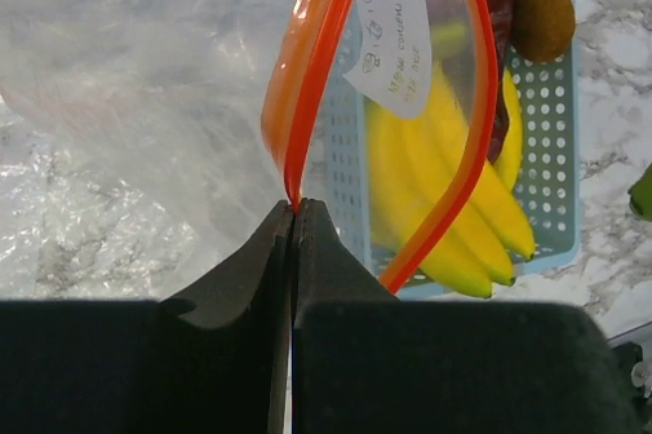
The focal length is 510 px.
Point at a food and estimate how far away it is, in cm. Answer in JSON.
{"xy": [542, 31], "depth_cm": 40.4}
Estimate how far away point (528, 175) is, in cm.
47.4
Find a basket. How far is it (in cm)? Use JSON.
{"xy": [545, 191], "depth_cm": 46.0}
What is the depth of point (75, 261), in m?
0.355
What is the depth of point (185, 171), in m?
0.383
